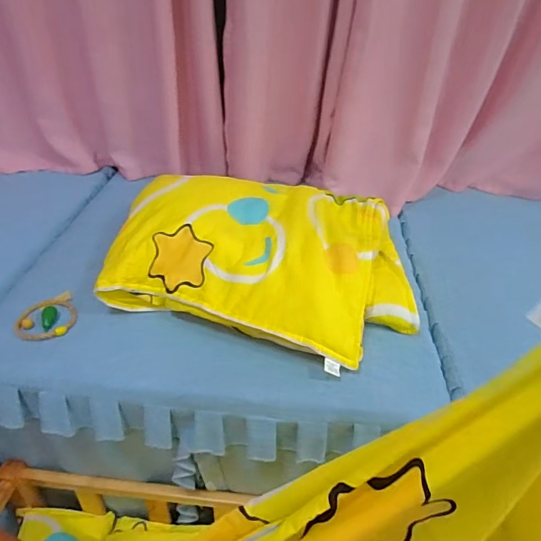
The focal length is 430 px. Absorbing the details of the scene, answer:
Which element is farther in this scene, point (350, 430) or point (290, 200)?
point (290, 200)

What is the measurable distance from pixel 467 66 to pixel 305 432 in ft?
3.921

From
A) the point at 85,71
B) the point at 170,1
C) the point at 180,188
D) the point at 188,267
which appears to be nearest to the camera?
the point at 188,267

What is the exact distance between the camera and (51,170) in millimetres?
1699

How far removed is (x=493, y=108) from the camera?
4.980 feet

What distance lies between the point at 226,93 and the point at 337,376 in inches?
40.05

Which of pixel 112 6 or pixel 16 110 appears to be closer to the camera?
pixel 112 6

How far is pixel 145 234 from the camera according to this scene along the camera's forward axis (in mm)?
1015

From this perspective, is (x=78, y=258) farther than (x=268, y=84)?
No

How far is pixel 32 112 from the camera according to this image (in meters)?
1.570

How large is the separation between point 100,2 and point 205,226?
2.925ft

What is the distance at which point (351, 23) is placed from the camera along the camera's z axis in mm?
1262

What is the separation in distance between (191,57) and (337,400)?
1135 millimetres

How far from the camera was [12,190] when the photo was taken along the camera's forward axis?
5.218ft

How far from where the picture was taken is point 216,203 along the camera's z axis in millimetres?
1115

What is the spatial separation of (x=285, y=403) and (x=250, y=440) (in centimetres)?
10.5

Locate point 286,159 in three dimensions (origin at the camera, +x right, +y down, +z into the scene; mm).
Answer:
(59, -406, 1587)

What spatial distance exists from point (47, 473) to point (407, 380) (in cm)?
96.2

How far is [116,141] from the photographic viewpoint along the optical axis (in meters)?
1.625

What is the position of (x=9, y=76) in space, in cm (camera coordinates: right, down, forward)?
(-90.3, -67.1, 150.2)

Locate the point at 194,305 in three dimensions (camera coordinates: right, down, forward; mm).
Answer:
(-170, 79, 971)

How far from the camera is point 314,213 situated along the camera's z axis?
3.675ft

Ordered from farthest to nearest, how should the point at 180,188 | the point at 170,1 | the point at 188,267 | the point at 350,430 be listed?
the point at 170,1 > the point at 180,188 > the point at 188,267 > the point at 350,430
